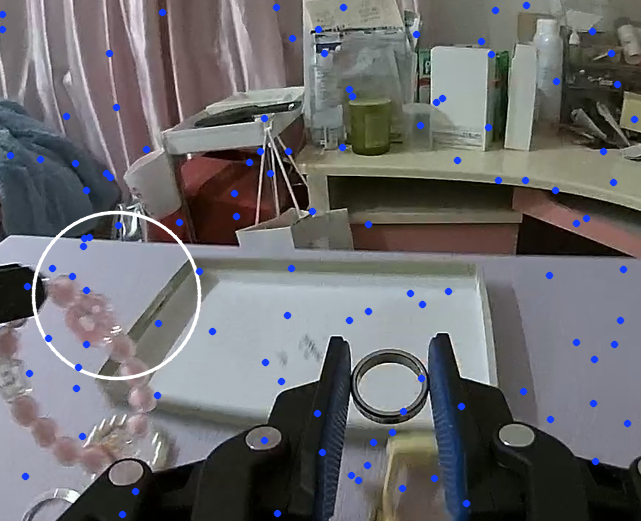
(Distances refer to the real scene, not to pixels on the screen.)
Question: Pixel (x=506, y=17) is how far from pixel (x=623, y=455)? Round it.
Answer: 1.03 m

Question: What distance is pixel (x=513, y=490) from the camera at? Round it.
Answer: 0.07 m

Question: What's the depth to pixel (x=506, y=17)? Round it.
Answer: 0.92 m

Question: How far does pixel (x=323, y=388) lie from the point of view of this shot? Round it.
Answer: 0.10 m

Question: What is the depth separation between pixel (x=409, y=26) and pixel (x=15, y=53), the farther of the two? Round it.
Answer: 0.31 m

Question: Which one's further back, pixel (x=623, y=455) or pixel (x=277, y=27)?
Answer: Pixel (x=277, y=27)

